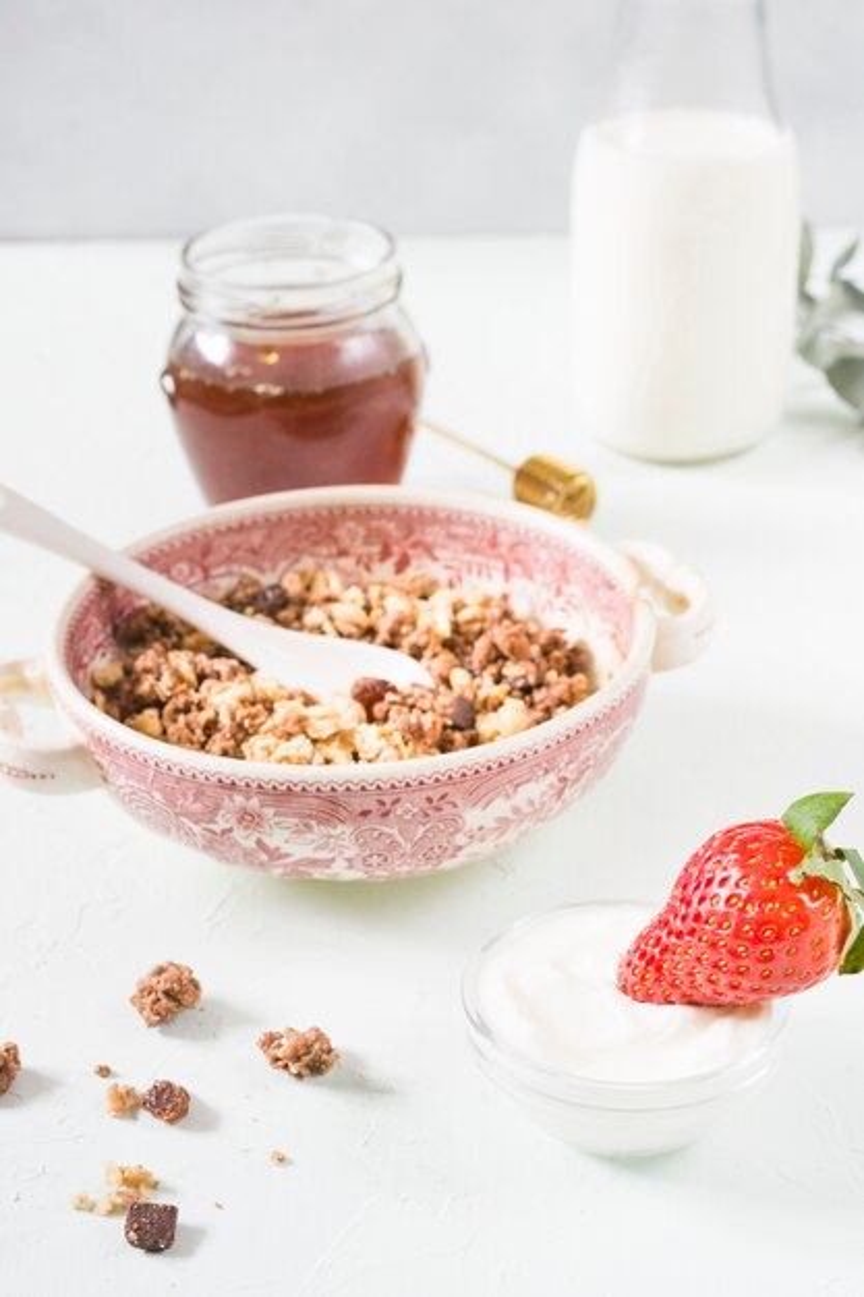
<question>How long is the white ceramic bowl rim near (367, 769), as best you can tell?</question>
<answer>Somewhere around 14.2 centimetres.</answer>
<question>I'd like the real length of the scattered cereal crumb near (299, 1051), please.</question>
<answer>1.8 centimetres end to end.</answer>
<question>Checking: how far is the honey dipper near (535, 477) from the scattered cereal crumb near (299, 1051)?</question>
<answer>My estimate is 27.8 centimetres.</answer>
